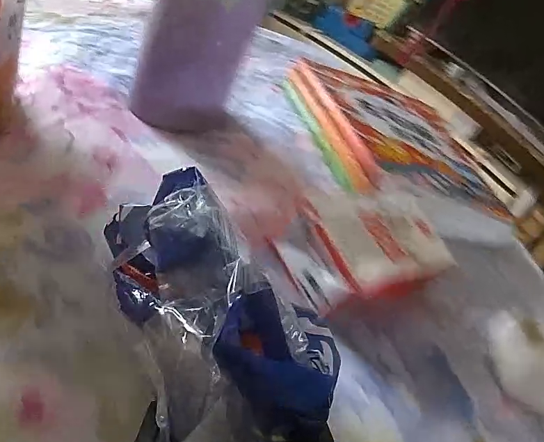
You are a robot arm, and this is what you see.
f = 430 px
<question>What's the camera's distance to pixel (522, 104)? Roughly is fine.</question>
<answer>126 cm.</answer>
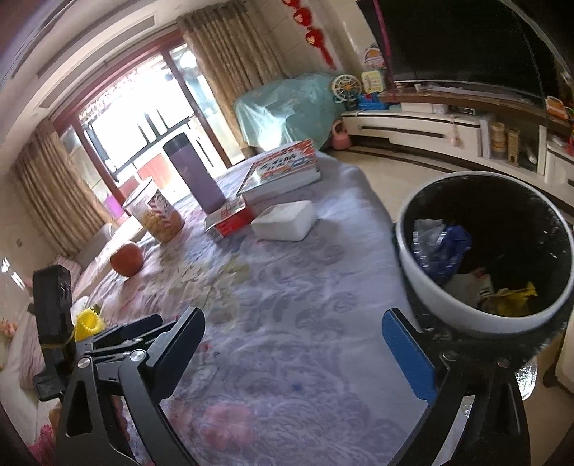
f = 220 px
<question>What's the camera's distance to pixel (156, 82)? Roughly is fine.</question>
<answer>210 cm.</answer>
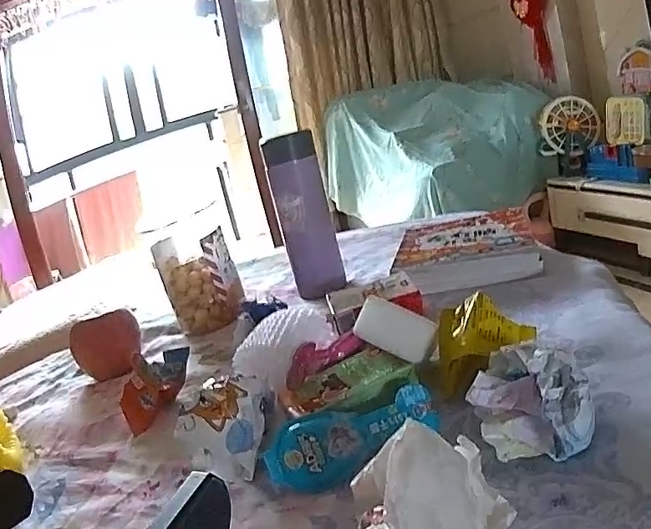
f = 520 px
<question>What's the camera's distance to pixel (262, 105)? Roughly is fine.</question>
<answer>269 cm.</answer>
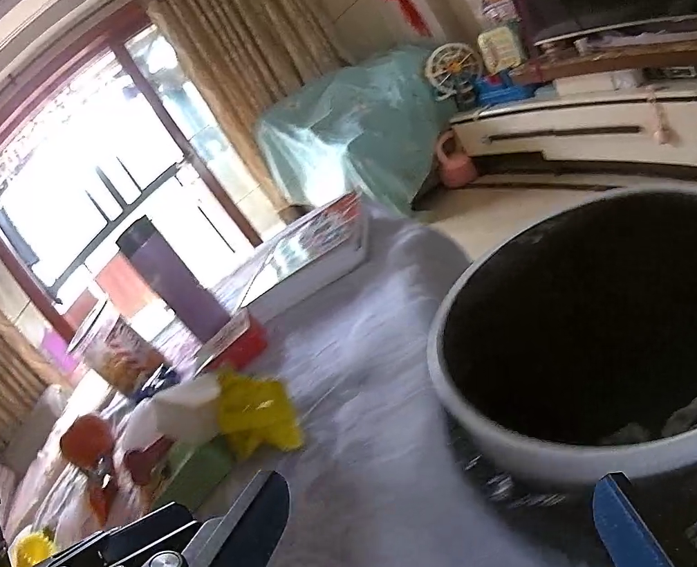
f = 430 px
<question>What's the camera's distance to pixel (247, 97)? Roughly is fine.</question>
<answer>235 cm.</answer>
